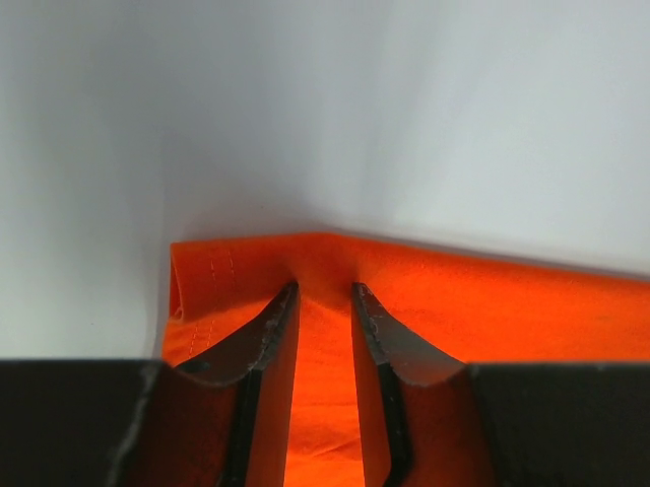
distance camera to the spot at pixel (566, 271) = 16.7cm
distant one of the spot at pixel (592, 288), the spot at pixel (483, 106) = The spot at pixel (592, 288)
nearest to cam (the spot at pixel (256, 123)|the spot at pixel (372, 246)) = The spot at pixel (256, 123)
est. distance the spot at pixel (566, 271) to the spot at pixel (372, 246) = 8.8cm
